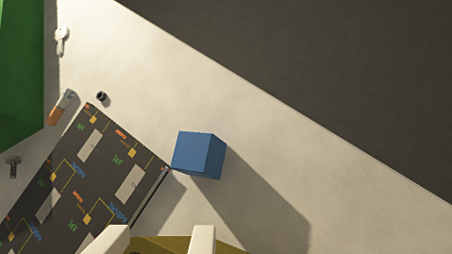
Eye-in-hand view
Input: For the next grasp on the book seen at (71,203), shift left or shift right?
Output: left
Input: how far ahead of the gripper tips is the nut seen at (101,95) along its axis
In inches, please.
Output: ~6.5 in
Input: How far apart sideways are the gripper tips and the nut seen at (101,95), and in what direction in inches?
Output: 3.9 in left
Input: Estimate the straight-line distance from the gripper tips to the bolt seen at (14,163). In inches, please.
Output: ~10.2 in
Input: How far sideways must you move the gripper to be aligned with the battery seen at (60,107) in inches?
Output: 5.8 in left
Input: Are the gripper and the block seen at (198,155) aligned to within 2 in?
Output: yes
